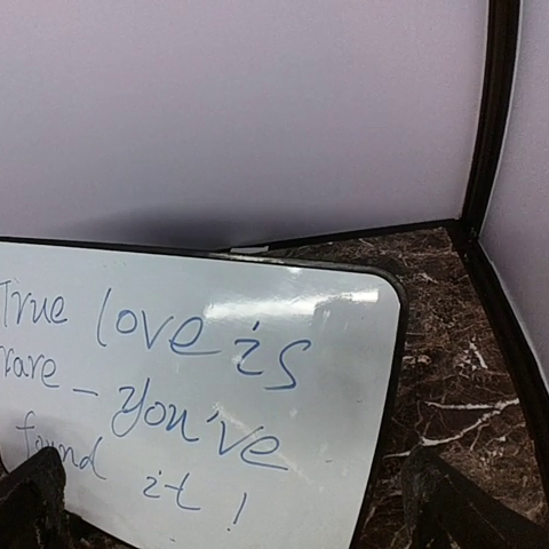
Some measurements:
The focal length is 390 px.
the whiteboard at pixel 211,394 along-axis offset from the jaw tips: 144 mm
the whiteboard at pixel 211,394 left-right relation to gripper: left
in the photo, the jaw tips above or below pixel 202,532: above
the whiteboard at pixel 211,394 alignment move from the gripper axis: left: 16 mm, then down: 104 mm
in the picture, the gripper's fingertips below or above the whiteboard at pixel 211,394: below
